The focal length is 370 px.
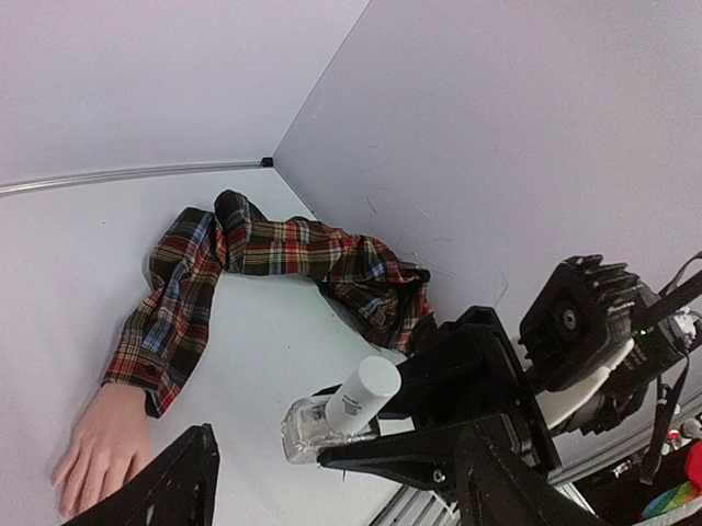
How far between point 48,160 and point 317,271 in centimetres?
52.9

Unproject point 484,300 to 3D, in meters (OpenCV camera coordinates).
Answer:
(0.282, 0.089, 0.694)

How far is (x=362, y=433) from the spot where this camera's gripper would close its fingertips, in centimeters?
4.6

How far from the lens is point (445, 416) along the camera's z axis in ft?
0.591

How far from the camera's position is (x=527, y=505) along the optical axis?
5.5 cm

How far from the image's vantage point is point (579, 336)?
0.110 meters

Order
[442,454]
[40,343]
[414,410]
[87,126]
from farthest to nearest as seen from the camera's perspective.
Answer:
1. [87,126]
2. [40,343]
3. [414,410]
4. [442,454]

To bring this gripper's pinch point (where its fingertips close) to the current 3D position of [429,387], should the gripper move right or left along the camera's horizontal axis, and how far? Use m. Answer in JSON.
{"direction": "right", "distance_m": 0.042}

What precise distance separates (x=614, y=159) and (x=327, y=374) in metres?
0.600

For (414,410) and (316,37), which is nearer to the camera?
(414,410)

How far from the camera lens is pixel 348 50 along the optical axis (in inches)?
29.86

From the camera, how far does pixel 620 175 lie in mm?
494

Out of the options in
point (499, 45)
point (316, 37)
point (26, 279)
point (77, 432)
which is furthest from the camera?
point (316, 37)

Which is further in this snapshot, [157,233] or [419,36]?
[419,36]

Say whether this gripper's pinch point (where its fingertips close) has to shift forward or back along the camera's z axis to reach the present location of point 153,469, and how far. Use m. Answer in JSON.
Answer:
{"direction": "back", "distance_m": 0.028}

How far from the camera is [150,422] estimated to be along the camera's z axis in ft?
1.238

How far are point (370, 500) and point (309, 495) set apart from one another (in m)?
0.096

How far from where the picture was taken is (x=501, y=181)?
630 millimetres

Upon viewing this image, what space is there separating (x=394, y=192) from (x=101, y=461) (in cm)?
69.0

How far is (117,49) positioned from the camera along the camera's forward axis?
45.3cm

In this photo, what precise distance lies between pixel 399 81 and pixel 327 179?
0.283 meters

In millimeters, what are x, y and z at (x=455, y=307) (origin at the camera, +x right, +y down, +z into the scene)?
(234, 105, 732)

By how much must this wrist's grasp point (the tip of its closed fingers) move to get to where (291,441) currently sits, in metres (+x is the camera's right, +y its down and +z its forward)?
(-0.020, 0.023, 0.044)

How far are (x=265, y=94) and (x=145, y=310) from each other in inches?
21.17

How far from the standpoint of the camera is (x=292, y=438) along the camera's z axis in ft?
0.448

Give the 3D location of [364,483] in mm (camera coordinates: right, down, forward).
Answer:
(34, 329, 469)

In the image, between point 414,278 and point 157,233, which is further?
point 414,278
